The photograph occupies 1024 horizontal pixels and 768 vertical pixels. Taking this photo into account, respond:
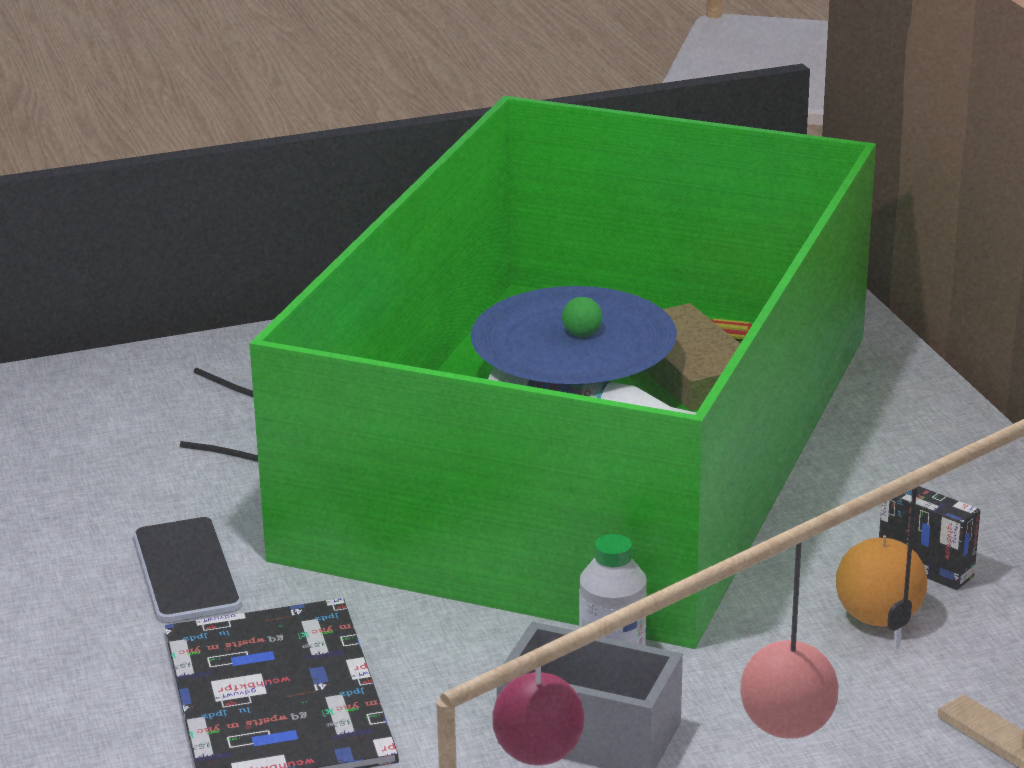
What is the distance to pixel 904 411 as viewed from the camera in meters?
2.32

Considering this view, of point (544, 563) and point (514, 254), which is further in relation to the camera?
point (514, 254)

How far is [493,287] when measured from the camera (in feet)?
8.29

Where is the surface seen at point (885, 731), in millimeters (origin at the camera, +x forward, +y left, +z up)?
(1868, -297, -276)

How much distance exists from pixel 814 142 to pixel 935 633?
23.55 inches

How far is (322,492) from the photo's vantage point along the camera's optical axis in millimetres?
2039

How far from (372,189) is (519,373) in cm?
38.2

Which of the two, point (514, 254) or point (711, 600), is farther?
point (514, 254)

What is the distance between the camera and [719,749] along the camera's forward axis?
6.072 ft

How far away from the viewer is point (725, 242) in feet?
8.07

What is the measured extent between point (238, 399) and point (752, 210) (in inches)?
22.17

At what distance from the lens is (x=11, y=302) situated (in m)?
2.45

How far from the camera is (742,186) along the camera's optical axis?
2423 mm

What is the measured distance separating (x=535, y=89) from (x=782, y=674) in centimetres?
357.6

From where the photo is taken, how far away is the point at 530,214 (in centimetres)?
253.0

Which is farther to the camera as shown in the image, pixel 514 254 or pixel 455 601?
pixel 514 254

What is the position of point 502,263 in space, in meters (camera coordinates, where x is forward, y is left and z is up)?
(2.542, 0.010, 0.130)

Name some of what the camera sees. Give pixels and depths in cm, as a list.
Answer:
- phone [186, 569]: 207.4 cm
- ball [789, 689]: 156.9 cm
